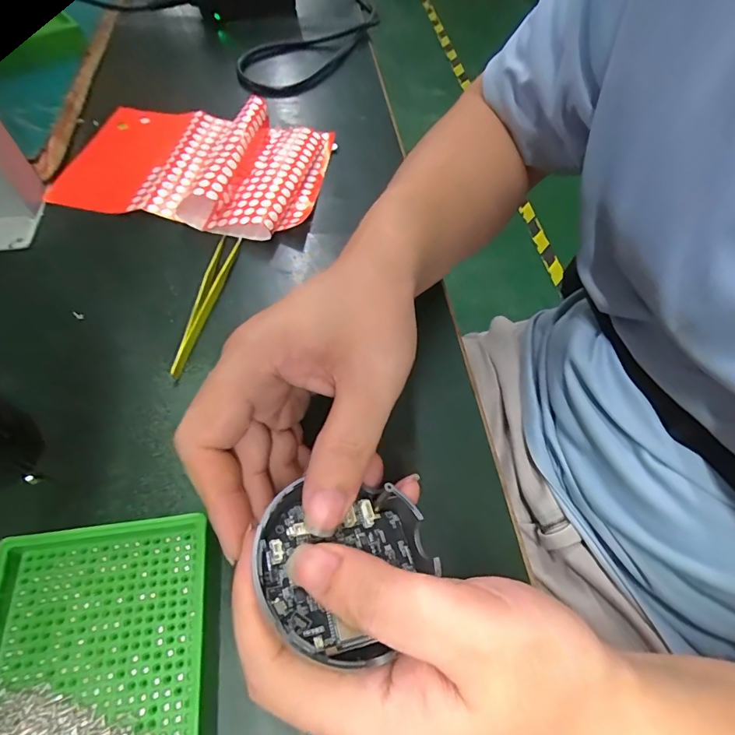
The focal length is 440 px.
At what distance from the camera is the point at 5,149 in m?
0.304

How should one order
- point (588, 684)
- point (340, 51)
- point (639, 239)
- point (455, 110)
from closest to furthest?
point (588, 684) < point (639, 239) < point (455, 110) < point (340, 51)

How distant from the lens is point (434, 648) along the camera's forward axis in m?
0.138

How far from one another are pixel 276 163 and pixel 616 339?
30.3cm

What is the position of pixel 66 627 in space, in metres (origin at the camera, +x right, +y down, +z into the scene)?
(-0.129, 0.112, 0.188)

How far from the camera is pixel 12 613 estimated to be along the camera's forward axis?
0.189 meters

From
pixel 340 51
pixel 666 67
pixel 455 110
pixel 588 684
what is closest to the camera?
pixel 588 684

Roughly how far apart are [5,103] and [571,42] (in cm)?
40.3

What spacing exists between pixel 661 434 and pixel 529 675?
221 mm

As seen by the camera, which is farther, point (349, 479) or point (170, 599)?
point (170, 599)

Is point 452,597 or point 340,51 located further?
point 340,51

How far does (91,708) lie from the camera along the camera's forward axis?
17.4 centimetres

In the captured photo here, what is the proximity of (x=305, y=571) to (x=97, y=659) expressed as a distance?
0.346 feet

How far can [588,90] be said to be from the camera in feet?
0.889

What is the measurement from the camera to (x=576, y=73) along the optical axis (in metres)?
0.270

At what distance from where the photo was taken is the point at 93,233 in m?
0.315

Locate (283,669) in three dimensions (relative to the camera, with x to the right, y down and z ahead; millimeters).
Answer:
(-28, 102, 147)

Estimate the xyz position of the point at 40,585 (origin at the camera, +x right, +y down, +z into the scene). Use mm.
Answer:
(-146, 98, 195)

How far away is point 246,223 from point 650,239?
0.267 metres

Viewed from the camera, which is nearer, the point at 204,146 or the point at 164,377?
the point at 164,377

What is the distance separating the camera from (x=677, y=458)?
285 mm

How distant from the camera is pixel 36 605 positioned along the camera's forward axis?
192mm

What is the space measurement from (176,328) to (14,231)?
147 millimetres
